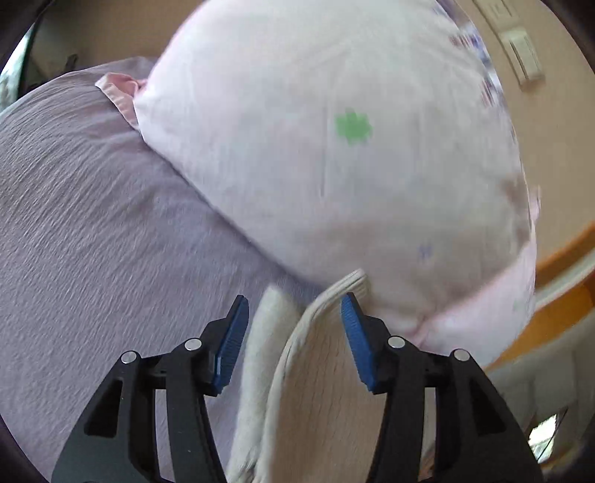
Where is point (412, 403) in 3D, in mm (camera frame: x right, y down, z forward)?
(33, 45, 47)

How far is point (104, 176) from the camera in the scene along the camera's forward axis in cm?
12.0

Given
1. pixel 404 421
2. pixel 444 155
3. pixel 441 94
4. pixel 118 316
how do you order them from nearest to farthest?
pixel 404 421
pixel 118 316
pixel 441 94
pixel 444 155

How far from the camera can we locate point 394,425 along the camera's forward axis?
0.135 feet

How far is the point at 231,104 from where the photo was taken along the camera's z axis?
5.49 inches

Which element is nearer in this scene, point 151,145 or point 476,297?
point 151,145

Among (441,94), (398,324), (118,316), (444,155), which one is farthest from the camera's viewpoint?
(398,324)

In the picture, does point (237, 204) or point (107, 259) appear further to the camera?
point (237, 204)

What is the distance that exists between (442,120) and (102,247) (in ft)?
0.845

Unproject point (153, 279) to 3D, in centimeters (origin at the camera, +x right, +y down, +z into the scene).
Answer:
(-9.4, 2.4, 12.9)

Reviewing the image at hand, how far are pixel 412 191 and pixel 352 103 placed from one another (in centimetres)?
8.3

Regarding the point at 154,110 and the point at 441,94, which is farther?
the point at 154,110

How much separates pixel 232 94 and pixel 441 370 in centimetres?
19.7

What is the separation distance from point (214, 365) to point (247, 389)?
0.296 feet

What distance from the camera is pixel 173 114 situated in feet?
0.497

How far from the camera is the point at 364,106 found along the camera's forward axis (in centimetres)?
13.2

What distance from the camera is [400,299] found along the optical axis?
0.841ft

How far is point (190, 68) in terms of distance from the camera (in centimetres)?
13.3

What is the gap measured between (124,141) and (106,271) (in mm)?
113

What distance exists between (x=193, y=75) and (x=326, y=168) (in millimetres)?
134

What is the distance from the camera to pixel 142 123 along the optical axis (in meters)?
0.156

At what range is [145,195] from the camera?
145mm

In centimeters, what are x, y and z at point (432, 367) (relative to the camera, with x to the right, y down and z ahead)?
(4.9, 4.5, 6.4)
